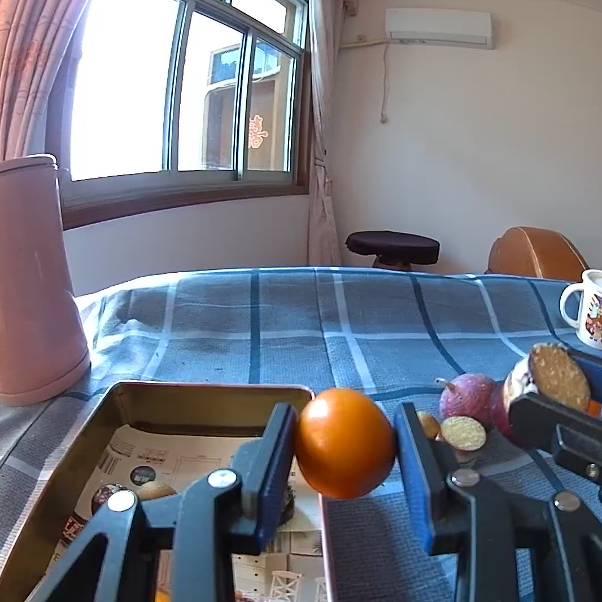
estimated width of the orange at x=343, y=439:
3.3 centimeters.
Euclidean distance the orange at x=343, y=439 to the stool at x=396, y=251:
201.9 centimeters.
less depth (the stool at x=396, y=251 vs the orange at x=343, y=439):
The orange.
